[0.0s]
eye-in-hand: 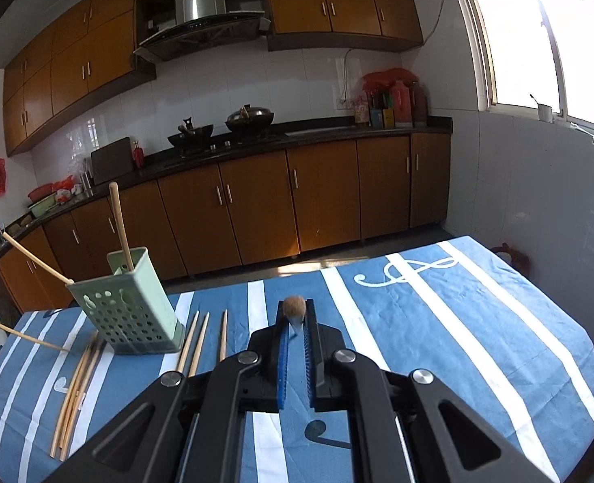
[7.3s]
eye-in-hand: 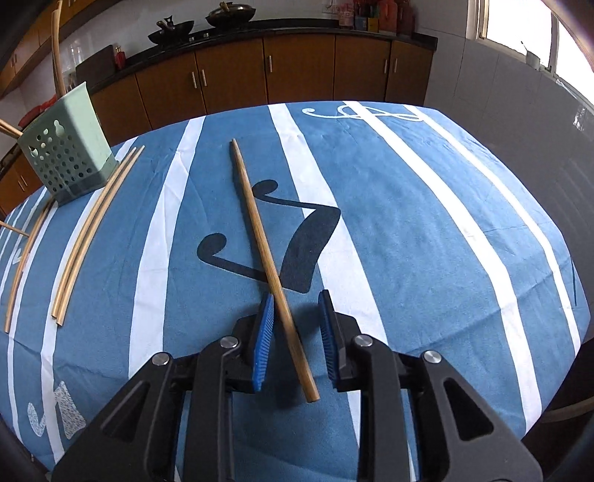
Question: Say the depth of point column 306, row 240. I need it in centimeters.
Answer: 16

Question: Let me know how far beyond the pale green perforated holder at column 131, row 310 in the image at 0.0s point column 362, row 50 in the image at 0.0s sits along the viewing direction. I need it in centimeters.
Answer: 131

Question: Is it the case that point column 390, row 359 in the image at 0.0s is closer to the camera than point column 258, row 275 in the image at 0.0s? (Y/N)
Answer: Y.

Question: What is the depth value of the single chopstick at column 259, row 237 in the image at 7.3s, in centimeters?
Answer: 16

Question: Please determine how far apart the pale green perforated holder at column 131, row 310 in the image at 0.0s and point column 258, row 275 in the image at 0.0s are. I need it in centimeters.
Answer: 132

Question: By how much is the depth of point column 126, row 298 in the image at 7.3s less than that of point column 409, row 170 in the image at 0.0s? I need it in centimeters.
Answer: 136

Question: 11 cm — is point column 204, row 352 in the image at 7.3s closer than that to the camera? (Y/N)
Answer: Y.

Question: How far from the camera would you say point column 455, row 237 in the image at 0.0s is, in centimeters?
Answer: 164

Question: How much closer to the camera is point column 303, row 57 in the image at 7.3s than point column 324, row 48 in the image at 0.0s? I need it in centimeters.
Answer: 52

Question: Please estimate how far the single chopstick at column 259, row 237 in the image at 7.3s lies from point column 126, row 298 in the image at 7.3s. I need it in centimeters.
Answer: 11

